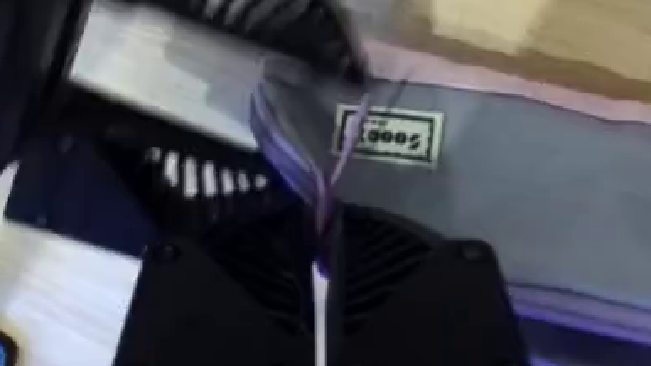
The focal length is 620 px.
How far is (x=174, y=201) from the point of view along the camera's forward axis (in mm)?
202

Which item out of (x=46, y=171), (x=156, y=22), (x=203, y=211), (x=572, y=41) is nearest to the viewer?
(x=46, y=171)

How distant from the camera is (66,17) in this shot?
160mm

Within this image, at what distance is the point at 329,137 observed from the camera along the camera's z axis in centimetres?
22.1

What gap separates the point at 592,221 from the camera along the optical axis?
0.700 feet

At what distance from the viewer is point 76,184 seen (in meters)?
0.19

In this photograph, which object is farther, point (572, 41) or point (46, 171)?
point (572, 41)

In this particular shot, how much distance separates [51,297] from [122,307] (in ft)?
0.18

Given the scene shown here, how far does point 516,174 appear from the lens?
218 mm

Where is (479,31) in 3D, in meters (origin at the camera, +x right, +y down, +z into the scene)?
(0.069, -0.069, 0.277)

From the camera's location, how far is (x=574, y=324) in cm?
20.9

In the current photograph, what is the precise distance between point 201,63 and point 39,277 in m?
0.20

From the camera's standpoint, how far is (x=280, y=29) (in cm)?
18.2

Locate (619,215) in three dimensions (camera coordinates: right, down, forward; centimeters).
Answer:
(10.1, 1.1, 21.4)

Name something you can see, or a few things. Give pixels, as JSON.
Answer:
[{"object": "purple zipper pull cord", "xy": [349, 137]}]

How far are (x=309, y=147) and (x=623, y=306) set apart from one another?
0.385 ft

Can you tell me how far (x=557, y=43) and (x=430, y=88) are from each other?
79 mm
